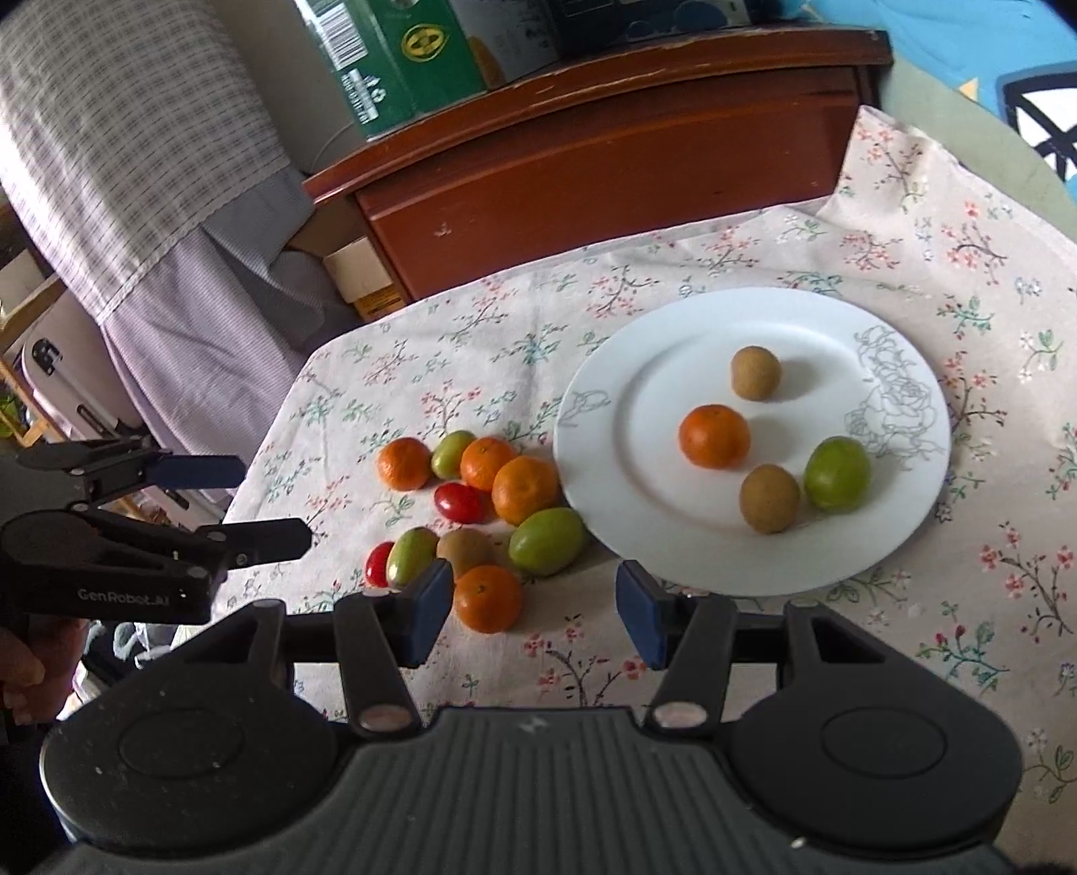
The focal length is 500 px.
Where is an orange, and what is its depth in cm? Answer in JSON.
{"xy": [715, 439], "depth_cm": 20.6}
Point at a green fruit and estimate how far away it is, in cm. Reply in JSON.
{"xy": [551, 539], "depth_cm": 21.0}
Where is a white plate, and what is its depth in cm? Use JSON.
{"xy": [854, 377], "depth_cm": 22.2}
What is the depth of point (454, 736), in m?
0.053
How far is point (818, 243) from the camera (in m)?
0.304
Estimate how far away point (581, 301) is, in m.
0.362
